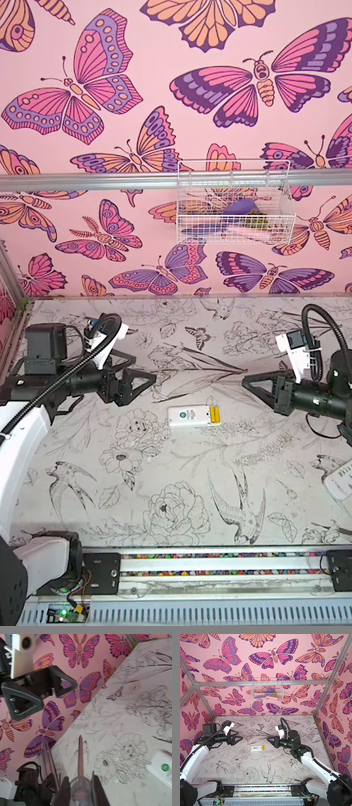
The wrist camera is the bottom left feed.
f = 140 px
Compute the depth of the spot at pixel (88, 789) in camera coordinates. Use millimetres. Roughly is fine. approx. 83 millimetres
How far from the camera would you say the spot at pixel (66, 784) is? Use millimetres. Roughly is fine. approx. 85 millimetres
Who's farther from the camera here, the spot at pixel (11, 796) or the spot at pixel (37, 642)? the spot at pixel (37, 642)
